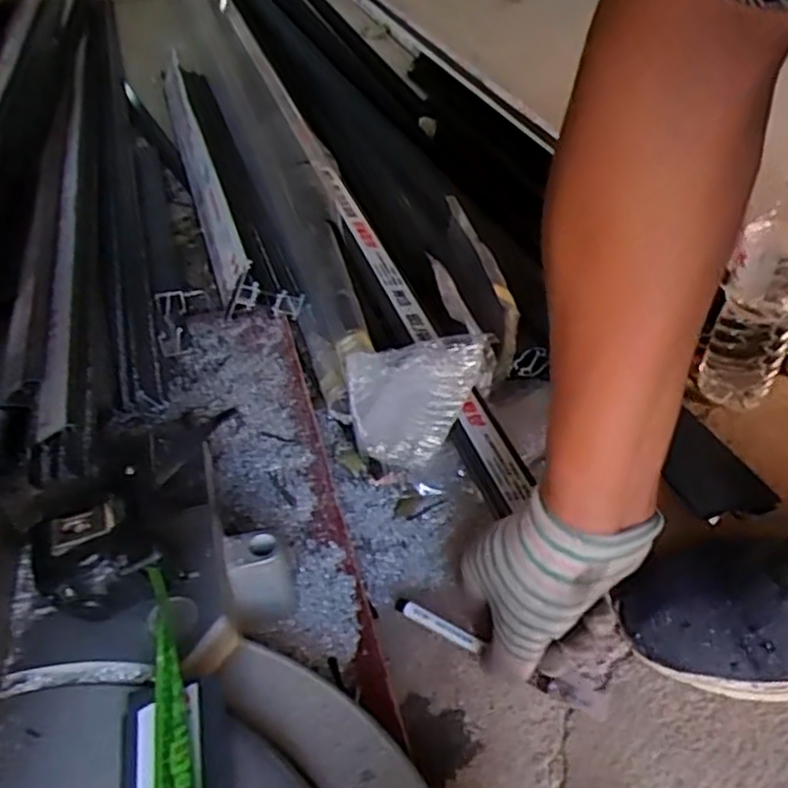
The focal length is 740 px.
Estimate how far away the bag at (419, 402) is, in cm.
57.7
